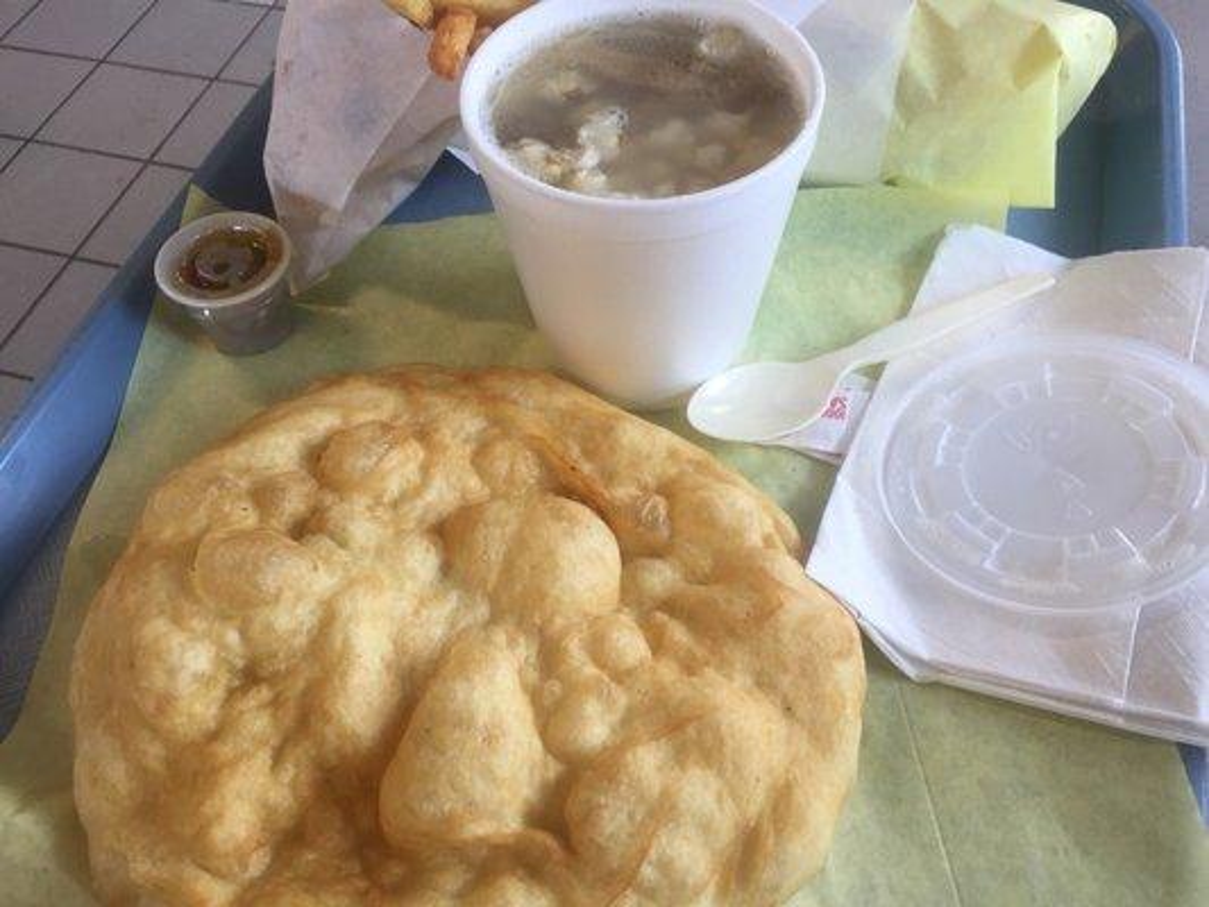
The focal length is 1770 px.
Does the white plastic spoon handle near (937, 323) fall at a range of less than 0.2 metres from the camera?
no
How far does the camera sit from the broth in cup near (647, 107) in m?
0.535
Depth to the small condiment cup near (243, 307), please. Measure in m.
0.585
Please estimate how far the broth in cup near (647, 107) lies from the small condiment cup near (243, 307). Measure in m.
0.152
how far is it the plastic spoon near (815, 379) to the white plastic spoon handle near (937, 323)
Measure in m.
0.045
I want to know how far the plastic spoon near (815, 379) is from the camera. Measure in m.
0.572
